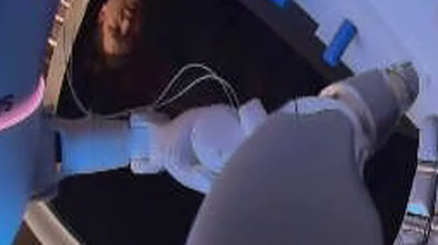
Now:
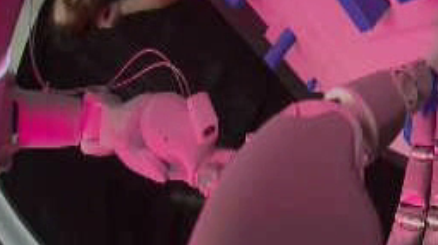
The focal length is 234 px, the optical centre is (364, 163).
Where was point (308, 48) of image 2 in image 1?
[371, 41]
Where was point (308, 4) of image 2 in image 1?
out of view
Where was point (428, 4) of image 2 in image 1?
out of view
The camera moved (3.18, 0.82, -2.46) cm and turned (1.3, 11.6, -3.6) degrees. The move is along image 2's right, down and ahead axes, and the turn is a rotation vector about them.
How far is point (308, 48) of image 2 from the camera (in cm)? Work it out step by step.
Same point in image 1: (371, 41)
Lens distortion: too large to triangulate
Depth by eye ≈ 25.5 cm
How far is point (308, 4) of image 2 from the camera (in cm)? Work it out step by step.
Same point in image 1: out of view, so can't triangulate
Depth by eye ≈ 18.1 cm
